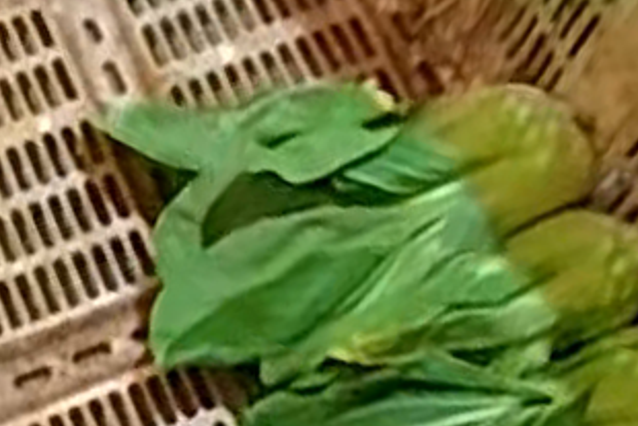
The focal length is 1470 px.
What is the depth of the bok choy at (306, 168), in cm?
76.2
